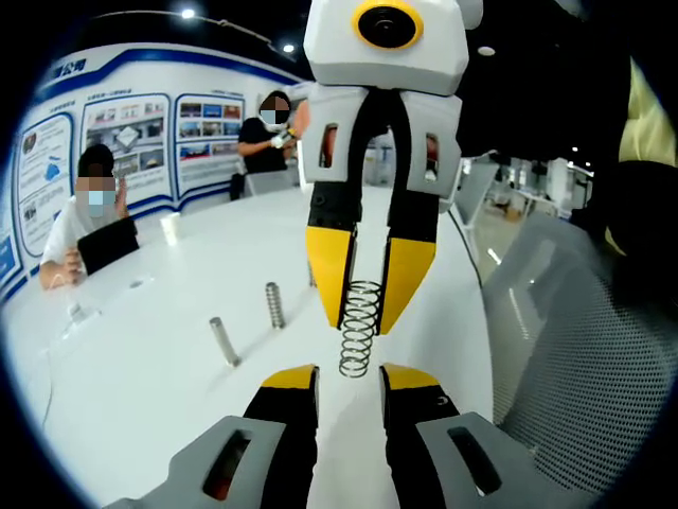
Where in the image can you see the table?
[159, 403]

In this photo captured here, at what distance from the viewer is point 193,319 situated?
0.251m

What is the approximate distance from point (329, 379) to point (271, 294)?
0.107 meters

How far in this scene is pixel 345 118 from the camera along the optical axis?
0.098 meters

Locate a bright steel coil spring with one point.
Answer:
(358, 332)

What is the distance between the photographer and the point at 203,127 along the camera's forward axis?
68.19 inches

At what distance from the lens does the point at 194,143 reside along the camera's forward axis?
67.17 inches

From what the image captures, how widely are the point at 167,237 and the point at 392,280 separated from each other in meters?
0.715

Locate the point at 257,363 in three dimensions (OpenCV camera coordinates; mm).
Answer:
(-89, 105, 201)

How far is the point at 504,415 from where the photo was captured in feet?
0.486

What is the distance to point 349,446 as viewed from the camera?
126 millimetres

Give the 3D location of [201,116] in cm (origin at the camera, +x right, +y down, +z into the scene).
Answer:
(-150.9, -152.1, 164.5)

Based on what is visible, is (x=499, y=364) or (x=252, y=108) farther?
(x=252, y=108)

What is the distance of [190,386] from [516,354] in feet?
1.198

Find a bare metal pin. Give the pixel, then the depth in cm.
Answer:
[222,340], 17.6 cm

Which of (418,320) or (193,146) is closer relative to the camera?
(418,320)

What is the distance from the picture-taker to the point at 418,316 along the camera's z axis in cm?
27.4

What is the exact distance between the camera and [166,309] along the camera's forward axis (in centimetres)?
26.3

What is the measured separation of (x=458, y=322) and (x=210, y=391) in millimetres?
296

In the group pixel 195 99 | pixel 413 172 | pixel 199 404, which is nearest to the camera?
pixel 413 172
